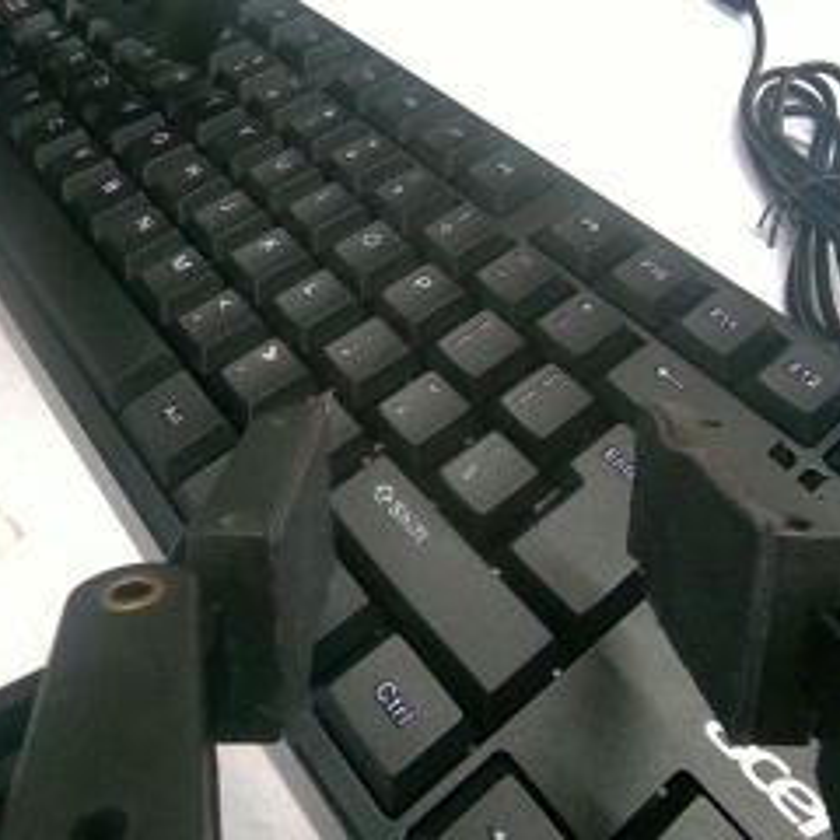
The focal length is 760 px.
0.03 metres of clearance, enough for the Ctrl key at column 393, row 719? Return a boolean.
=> True
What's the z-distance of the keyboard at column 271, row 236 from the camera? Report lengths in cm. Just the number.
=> 17.9
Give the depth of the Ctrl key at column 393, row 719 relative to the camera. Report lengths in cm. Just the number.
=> 11.6
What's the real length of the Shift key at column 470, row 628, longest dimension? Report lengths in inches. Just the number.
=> 1.9
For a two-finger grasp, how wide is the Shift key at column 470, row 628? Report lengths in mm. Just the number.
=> 18
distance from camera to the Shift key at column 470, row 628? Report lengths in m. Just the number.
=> 0.124
